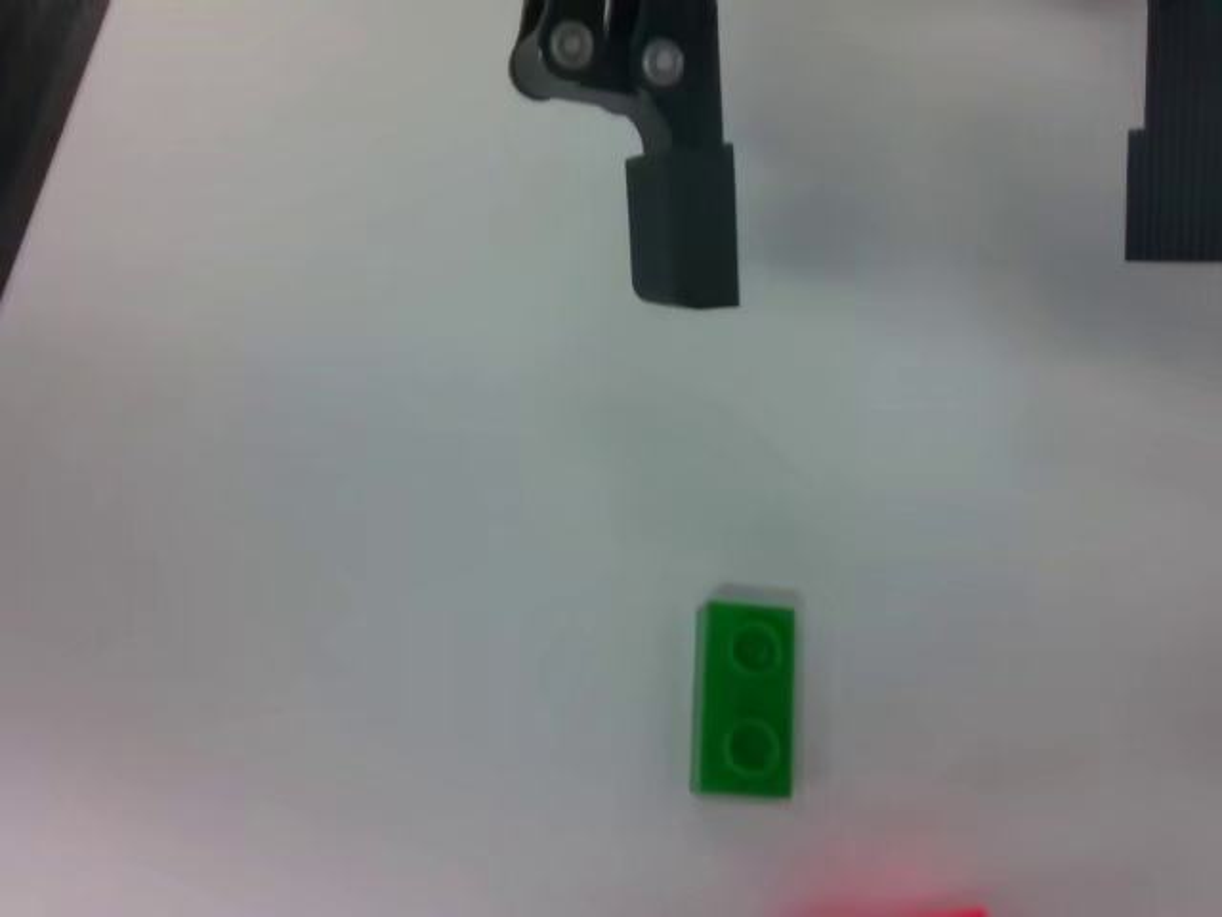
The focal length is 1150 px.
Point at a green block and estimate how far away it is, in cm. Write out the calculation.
Pixel: (747, 698)
Endpoints: (741, 797), (748, 587)
Size in pixels = √((748 - 741)² + (797 - 587)²) = 210 px
Physical size ≈ 3.6 cm
Depth = focal length · physical size / size in pixels = 1150 · 3.6 / 210 = 19.7 cm
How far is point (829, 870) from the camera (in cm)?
19.5
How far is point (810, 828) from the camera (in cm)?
19.7
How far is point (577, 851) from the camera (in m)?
0.193
